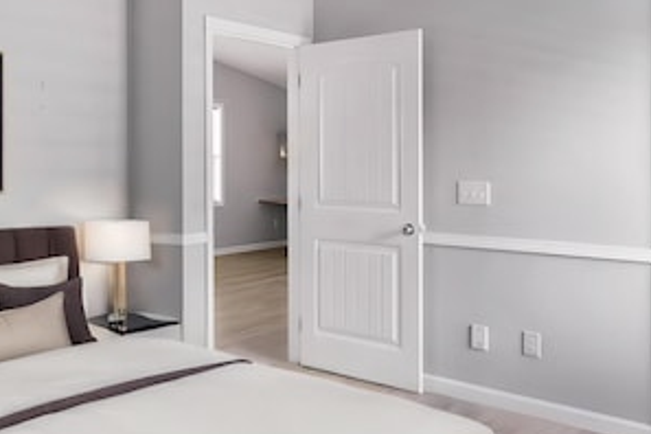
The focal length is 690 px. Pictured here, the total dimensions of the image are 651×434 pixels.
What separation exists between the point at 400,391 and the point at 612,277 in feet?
4.15

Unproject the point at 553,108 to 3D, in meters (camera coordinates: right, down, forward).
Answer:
(1.12, -0.55, 3.58)

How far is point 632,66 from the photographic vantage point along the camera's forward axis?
11.0 ft

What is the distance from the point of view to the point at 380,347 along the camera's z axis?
4.08m

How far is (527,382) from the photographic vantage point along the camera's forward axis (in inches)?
149

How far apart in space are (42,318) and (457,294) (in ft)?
7.40

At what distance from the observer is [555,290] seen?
12.0 feet

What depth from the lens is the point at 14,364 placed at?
2284 millimetres

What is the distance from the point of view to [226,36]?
3.85m

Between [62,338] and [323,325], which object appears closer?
[62,338]

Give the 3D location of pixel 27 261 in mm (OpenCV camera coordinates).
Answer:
(-1452, 219, 3243)

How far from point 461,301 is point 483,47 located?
4.53ft

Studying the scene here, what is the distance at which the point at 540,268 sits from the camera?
12.1 feet

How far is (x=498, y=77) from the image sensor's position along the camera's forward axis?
12.2ft

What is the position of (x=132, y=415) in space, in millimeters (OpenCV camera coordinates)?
(-536, 543, 1903)

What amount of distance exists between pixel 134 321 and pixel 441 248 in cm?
172

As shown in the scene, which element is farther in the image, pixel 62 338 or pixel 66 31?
pixel 66 31

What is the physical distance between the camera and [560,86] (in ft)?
11.7

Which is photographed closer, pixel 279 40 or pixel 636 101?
pixel 636 101

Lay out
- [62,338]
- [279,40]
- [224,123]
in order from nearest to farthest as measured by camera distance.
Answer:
[62,338]
[279,40]
[224,123]

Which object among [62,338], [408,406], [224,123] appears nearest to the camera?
[408,406]

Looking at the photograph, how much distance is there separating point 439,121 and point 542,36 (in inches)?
27.4

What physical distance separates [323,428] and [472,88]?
242 cm
